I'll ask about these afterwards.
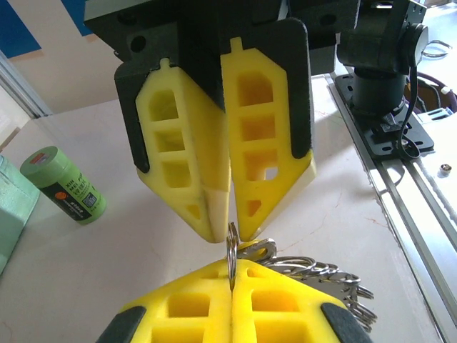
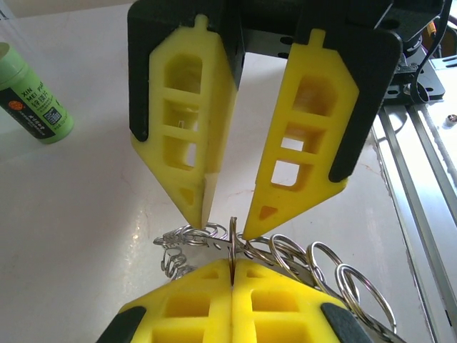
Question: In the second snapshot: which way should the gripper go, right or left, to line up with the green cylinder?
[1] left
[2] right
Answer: 1

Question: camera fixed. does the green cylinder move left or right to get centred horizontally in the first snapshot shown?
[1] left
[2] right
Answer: 2

